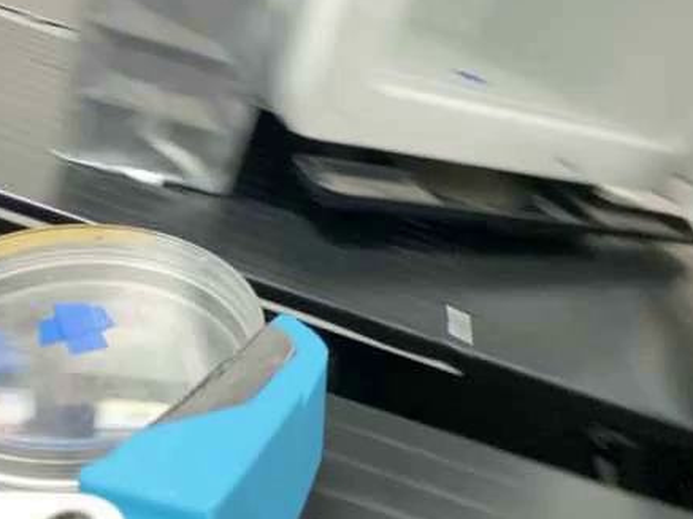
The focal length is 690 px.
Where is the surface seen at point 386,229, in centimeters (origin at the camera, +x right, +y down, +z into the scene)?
(2.3, -1.8, 40.9)

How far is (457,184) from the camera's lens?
465 millimetres

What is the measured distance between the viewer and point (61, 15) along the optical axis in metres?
0.618

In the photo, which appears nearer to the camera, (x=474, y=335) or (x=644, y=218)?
(x=474, y=335)

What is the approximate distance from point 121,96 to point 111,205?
0.057 metres

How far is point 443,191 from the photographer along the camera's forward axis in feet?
1.485

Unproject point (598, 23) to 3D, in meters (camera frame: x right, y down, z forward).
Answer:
(0.199, -0.188, 0.577)

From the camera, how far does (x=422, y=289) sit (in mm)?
361

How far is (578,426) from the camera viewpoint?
337 millimetres

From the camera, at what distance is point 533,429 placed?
337 mm

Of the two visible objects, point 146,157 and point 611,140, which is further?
point 611,140

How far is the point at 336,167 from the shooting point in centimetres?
39.5

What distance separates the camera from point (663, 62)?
1.739 feet

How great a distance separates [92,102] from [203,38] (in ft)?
0.218

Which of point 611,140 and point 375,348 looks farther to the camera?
point 611,140

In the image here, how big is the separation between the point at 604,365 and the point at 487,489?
16.6 centimetres

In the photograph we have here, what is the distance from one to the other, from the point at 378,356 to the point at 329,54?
154 mm
